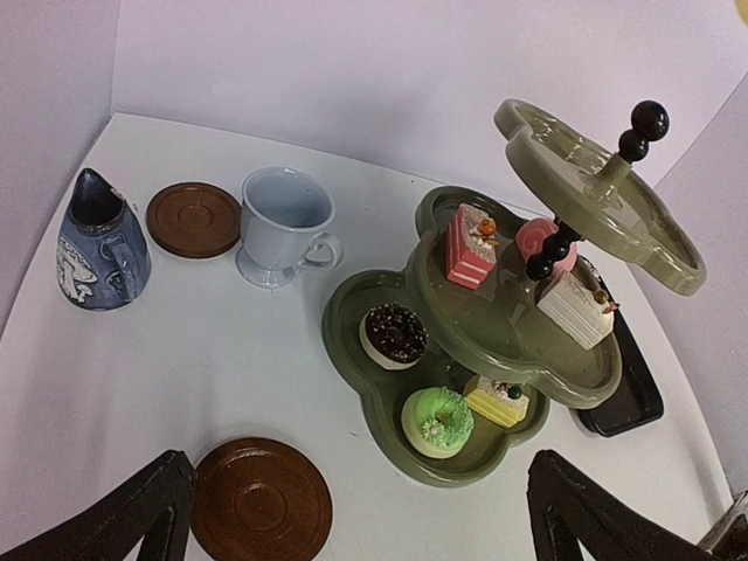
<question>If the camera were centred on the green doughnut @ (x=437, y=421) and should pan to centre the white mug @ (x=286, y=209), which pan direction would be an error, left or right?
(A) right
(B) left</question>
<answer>A</answer>
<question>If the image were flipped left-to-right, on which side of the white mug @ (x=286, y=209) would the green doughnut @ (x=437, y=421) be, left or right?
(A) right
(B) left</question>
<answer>B</answer>
